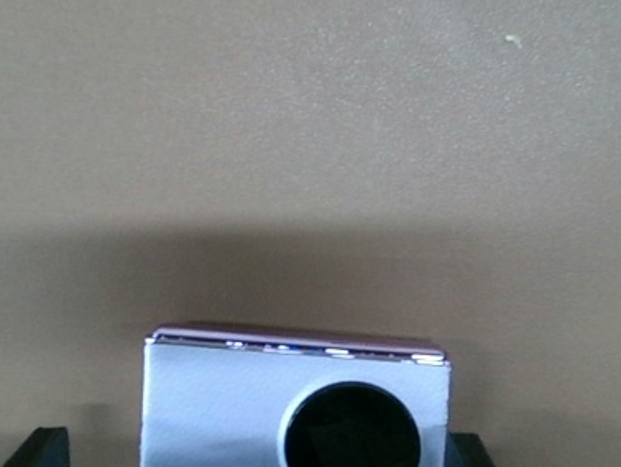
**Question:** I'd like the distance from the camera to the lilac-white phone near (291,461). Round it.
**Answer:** around 0.15 meters

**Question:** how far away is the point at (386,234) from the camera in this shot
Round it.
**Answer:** around 0.16 meters

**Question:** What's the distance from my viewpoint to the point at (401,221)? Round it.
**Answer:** around 0.16 meters

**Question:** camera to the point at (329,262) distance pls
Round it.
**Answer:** around 0.16 meters

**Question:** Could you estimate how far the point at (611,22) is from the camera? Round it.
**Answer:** around 0.16 meters

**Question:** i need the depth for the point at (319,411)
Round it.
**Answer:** around 0.15 meters

